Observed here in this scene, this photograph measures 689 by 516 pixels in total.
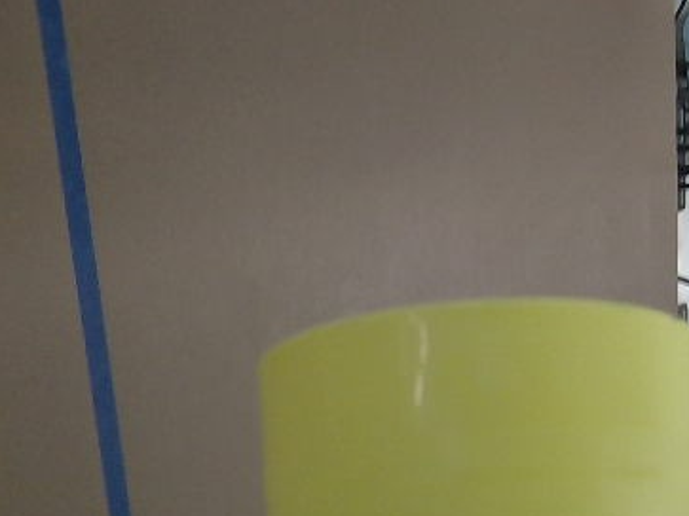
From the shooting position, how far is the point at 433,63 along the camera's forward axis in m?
0.492

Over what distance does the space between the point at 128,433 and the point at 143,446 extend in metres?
0.011

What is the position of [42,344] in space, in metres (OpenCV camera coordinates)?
(-0.135, 0.039, 0.407)

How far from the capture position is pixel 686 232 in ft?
2.457

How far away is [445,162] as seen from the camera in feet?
1.646

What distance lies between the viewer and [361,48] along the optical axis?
0.469 metres

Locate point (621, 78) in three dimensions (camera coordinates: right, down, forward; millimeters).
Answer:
(180, -117, 561)

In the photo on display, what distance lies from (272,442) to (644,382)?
0.175 feet

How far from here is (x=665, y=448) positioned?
111 mm

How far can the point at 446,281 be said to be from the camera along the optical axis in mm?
511

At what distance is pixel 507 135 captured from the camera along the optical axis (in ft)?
1.711

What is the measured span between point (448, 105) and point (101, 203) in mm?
200

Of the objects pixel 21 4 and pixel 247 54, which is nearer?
pixel 21 4

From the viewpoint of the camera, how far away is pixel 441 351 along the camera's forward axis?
10.7 centimetres

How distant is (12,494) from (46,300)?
89 millimetres

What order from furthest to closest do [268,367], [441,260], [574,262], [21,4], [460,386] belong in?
[574,262]
[441,260]
[21,4]
[268,367]
[460,386]

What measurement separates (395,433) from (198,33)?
352mm

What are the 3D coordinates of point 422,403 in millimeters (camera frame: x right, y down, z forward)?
(10, 18, 107)

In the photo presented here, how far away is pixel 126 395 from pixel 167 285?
5.6 centimetres

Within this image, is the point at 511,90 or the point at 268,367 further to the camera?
the point at 511,90

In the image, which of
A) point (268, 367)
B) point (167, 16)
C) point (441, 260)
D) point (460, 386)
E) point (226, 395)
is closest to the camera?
point (460, 386)

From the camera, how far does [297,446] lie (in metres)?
0.120

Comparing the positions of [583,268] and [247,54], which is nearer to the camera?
[247,54]
